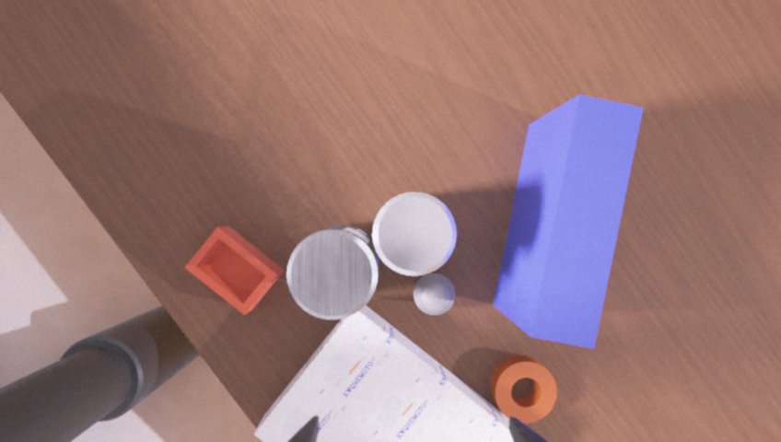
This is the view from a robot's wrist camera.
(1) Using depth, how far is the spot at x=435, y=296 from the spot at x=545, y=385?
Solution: 6.3 in
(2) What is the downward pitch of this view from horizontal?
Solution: 88 degrees
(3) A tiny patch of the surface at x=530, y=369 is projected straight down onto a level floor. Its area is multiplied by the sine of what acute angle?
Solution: 90 degrees
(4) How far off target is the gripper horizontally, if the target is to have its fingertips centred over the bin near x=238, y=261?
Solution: 6.4 in
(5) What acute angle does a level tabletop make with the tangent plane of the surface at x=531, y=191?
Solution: 90 degrees
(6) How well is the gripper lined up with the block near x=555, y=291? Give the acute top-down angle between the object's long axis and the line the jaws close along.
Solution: 80 degrees
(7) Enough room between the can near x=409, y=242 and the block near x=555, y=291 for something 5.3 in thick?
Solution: no
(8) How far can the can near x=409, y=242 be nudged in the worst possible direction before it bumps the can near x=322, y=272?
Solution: 0.2 in
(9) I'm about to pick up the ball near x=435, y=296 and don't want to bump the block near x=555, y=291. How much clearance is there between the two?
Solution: 1.9 in
